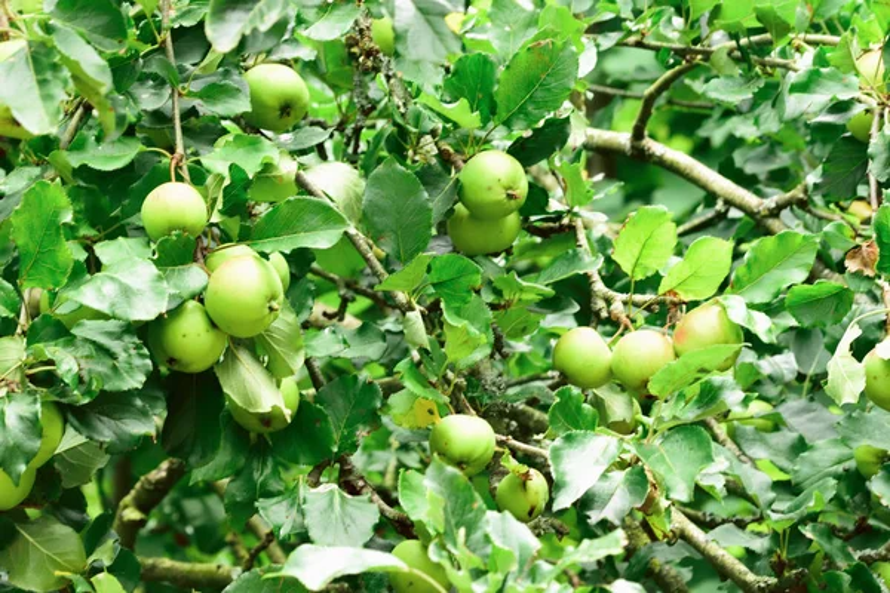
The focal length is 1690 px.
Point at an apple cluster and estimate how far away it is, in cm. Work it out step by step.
Location: (221, 306)
Edges: (174, 181), (266, 430)
Span in pixels = sqrt((266 - 174)^2 + (430 - 181)^2) = 265 px
Physical span: about 20.2 cm
Depth = focal length * physical span / span in pixels = 1690 * 20.2 / 265 = 128.8 cm
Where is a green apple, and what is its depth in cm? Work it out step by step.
Location: (244, 295)
Edges: (230, 334), (258, 258)
Span in pixels = sqrt((258 - 230)^2 + (334 - 258)^2) = 81 px
Physical span: about 6.0 cm
Depth = focal length * physical span / span in pixels = 1690 * 6.0 / 81 = 125.2 cm
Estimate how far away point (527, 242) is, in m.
1.639
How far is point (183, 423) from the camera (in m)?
1.372
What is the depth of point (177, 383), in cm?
138.8
